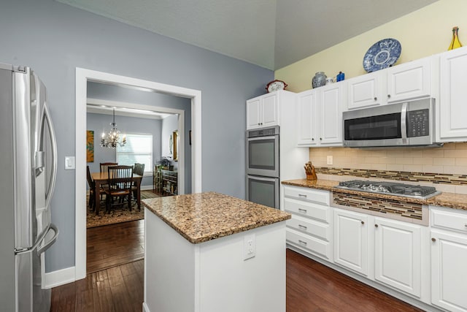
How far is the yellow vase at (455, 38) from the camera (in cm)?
189.8
